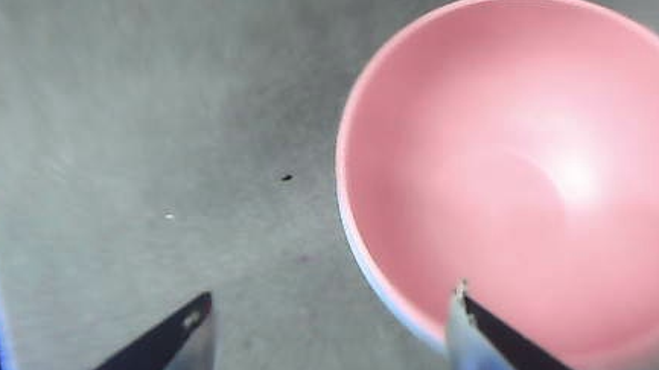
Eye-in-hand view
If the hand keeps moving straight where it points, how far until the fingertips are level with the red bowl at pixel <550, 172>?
about 0.196 m

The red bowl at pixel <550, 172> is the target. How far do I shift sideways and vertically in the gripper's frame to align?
right: 0.106 m; down: 0.046 m

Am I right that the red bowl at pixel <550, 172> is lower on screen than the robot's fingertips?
no

